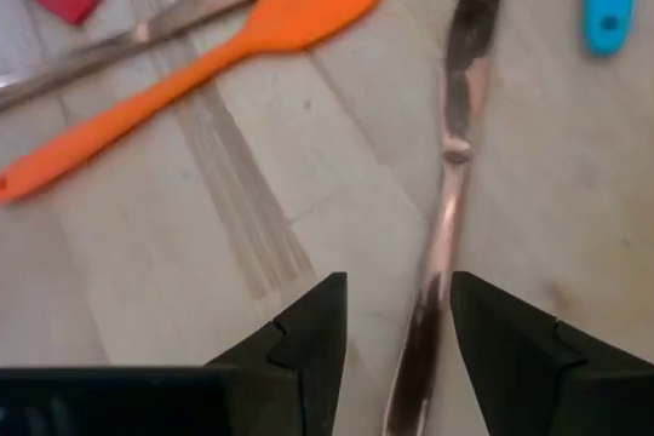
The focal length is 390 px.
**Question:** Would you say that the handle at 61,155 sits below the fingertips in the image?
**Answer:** No.

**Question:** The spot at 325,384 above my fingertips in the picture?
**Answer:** No.

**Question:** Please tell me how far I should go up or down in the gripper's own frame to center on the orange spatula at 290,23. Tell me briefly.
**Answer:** Move the gripper 7.7 cm up.

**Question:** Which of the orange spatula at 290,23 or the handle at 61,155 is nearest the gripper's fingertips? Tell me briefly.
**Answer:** Looks like the orange spatula.

